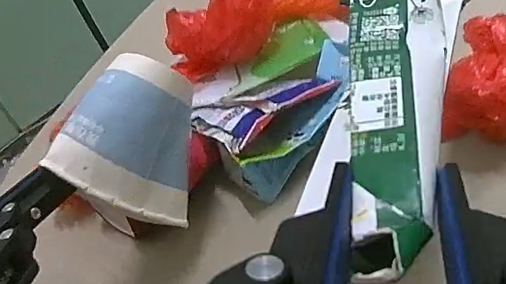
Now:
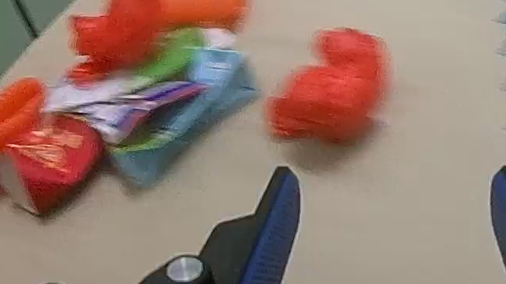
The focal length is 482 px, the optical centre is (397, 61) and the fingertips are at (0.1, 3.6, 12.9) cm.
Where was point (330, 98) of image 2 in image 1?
[497, 91]
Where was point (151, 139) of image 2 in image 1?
[278, 146]
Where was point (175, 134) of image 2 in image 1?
[303, 138]
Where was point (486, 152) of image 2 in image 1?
out of view
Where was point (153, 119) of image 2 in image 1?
[276, 123]
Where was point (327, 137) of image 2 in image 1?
[491, 134]
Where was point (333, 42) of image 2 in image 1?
[493, 30]
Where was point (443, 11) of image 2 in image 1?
out of view
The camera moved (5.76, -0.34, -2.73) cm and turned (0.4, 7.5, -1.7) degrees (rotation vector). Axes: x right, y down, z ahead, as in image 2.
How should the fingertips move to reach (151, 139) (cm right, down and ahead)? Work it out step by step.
Match in image 1: (278, 146)
Lens distortion: too large to triangulate
Estimated depth ≈ 27.8 cm
Right of the camera ≈ -15.8 cm
Down from the camera ≈ 5.0 cm
Offset = (right, down, depth) - fingertips = (-15.8, 5.0, 27.8) - (0.1, 3.6, 12.9) = (-15.9, 1.4, 14.9) cm
Between the fingers? no
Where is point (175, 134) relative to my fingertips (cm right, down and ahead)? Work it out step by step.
Match in image 1: (303, 138)
Lens distortion: too large to triangulate
Estimated depth ≈ 28.8 cm
Right of the camera ≈ -14.4 cm
Down from the camera ≈ 4.7 cm
Offset = (right, down, depth) - fingertips = (-14.4, 4.7, 28.8) - (0.1, 3.6, 12.9) = (-14.5, 1.1, 15.9) cm
Between the fingers? no
